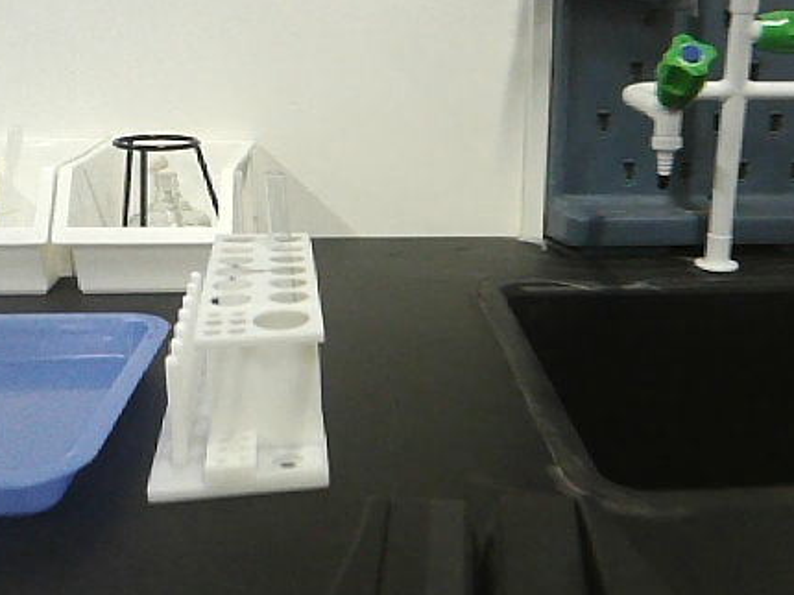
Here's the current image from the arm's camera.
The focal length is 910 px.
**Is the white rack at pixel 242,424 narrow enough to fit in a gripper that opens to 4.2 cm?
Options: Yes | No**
No

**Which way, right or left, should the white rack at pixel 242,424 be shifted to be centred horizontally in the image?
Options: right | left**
right

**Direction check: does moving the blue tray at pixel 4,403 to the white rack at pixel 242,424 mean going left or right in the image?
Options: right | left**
right

